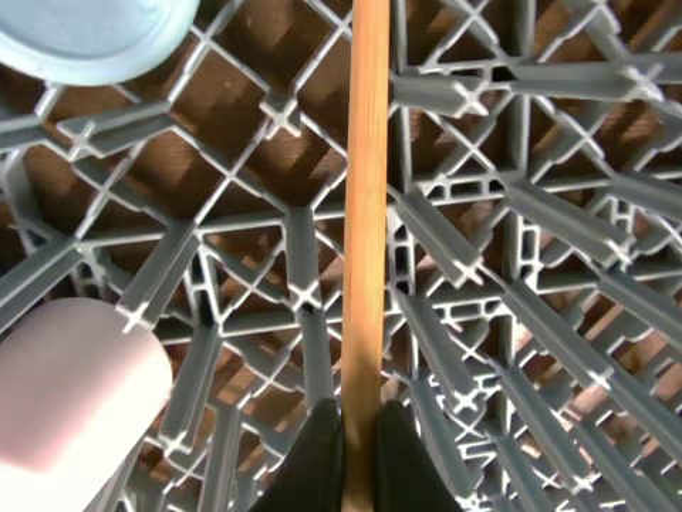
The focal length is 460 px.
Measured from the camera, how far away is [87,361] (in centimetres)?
18.5

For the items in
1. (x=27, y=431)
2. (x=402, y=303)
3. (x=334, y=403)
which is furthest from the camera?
(x=402, y=303)

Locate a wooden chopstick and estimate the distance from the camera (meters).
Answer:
(367,214), 0.087 meters

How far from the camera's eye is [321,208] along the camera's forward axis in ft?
0.723

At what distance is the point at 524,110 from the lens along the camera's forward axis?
20.2 centimetres

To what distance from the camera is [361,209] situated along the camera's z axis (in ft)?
0.285

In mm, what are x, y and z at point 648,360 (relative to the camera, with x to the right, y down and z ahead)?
(177, 60, 260)

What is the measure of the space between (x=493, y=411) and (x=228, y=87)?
231 millimetres

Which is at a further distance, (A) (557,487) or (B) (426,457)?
(A) (557,487)

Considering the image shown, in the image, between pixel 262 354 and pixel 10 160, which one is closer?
pixel 10 160

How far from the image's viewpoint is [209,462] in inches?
9.53

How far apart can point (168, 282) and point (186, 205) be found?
0.051m

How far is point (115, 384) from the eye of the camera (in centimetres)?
18.9

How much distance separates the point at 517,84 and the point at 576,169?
0.055 metres

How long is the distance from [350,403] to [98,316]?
0.164m

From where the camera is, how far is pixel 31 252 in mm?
214

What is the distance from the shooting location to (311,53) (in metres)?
0.199

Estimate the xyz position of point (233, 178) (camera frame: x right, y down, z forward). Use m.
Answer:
(-0.048, -0.035, 0.208)
